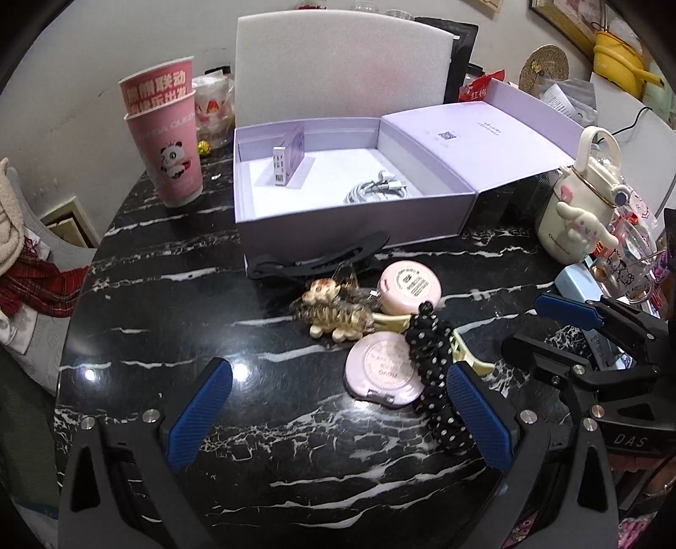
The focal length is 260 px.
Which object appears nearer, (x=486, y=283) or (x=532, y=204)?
(x=486, y=283)

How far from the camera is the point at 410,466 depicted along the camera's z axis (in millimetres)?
129

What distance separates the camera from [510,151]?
0.781ft

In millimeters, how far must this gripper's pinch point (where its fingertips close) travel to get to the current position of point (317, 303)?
40

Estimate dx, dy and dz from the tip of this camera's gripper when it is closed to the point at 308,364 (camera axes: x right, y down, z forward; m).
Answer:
(-0.019, 0.018, 0.037)

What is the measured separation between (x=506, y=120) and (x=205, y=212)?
1.500 feet

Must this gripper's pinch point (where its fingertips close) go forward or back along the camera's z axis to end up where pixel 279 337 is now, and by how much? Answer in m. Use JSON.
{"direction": "forward", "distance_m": 0.047}

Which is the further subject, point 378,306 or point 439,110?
point 439,110

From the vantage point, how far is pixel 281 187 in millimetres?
285

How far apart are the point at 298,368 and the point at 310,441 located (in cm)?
4.9

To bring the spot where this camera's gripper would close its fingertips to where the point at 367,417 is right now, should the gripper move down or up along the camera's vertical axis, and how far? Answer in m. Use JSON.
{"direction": "down", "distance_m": 0.048}

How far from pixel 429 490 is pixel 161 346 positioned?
215mm

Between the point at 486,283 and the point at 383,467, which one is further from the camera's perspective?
the point at 486,283

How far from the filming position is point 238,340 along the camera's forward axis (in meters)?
0.174

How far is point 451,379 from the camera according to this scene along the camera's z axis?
10.1 cm

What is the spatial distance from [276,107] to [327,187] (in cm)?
18.1

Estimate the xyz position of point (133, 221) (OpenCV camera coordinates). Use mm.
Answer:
(-260, -83, 248)

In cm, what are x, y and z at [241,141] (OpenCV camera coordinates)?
(-13.2, -19.8, 29.8)

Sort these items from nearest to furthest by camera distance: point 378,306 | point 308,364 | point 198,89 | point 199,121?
point 308,364 < point 378,306 < point 198,89 < point 199,121

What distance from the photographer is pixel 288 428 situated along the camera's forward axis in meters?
0.141

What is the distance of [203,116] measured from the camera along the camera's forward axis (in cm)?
30.8

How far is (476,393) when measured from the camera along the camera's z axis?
7.8cm

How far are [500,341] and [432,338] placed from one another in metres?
0.094

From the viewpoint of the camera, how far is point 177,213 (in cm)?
25.7

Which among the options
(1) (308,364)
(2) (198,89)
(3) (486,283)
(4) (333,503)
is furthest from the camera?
(2) (198,89)

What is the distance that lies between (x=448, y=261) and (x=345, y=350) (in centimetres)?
13.9

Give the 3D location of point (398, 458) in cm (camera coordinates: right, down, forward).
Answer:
(3.8, 10.7, 13.2)
